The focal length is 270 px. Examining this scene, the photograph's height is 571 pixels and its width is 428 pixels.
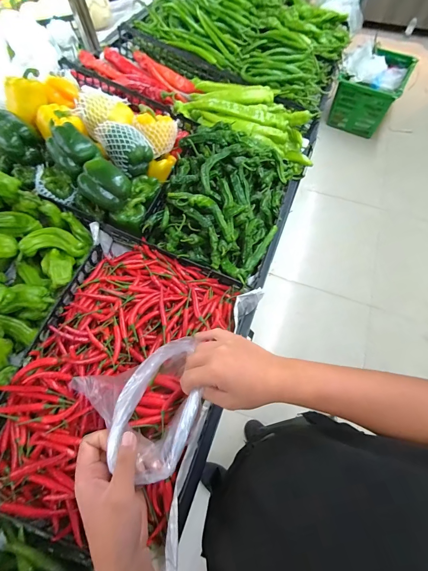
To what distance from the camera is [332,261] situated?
2034 millimetres

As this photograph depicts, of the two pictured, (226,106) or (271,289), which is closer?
(226,106)

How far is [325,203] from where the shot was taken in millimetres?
2242

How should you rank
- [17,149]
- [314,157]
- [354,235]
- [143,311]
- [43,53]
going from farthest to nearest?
[314,157], [354,235], [43,53], [17,149], [143,311]

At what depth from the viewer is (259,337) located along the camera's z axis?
1.792 meters

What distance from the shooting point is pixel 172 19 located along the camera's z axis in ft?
3.257

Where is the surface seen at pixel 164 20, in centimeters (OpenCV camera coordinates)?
(-18.2, -96.4, 99.2)

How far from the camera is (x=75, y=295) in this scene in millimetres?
544

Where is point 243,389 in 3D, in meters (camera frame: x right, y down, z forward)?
(0.034, 0.120, 0.313)

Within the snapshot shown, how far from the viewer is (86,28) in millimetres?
903

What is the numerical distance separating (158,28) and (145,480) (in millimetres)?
1327

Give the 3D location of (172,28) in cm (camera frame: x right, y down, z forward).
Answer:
(-14.9, -91.9, 97.3)

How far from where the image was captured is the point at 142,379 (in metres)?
0.366

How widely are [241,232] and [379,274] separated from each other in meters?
1.548

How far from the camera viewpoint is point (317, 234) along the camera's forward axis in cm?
221.4

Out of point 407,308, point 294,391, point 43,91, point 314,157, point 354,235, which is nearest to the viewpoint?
point 294,391

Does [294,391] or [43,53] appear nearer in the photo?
[294,391]

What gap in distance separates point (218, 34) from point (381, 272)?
5.279 feet

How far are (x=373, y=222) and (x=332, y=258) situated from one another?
38.2 centimetres

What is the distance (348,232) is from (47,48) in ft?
6.492

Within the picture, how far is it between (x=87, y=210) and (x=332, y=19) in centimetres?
132.9

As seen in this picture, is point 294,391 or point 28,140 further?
point 28,140

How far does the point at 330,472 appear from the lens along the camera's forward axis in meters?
0.291
